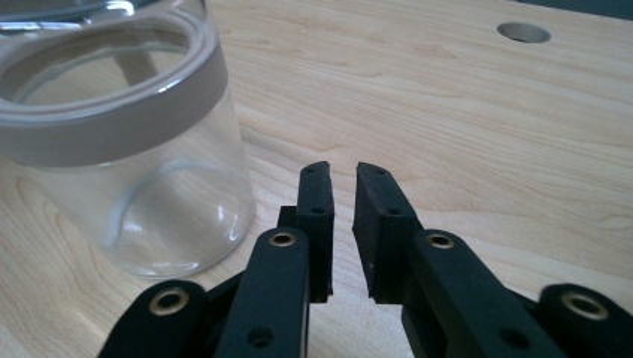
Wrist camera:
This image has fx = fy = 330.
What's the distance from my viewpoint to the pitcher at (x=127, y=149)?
93 mm
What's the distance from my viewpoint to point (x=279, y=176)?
193 mm
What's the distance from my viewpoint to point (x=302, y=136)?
218 mm
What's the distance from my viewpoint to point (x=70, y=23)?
123 mm
